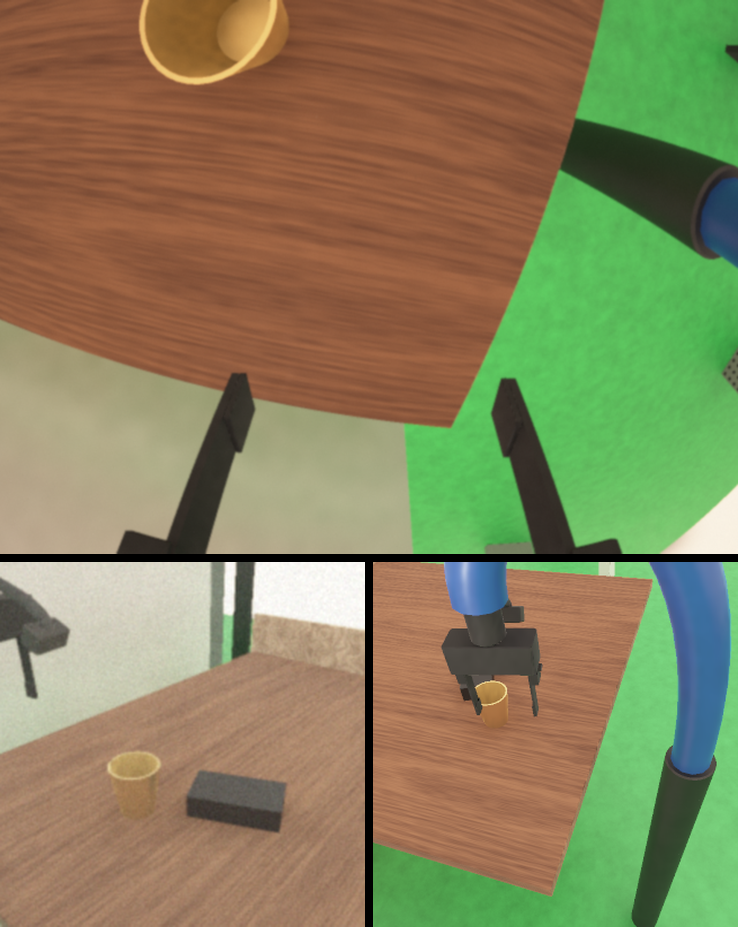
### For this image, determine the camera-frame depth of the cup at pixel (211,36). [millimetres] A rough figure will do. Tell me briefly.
Somewhere near 203 mm.

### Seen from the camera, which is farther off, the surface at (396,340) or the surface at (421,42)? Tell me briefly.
Farther: the surface at (396,340)

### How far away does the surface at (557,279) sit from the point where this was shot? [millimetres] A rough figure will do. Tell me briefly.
About 1271 mm.

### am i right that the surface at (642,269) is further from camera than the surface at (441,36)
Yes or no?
yes

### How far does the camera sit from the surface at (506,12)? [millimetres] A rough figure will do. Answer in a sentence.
The depth is 202 mm.

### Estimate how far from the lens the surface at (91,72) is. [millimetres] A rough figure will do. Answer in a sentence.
That's 216 mm.

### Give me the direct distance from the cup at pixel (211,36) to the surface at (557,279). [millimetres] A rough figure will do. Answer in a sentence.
It comes to 1326 mm.

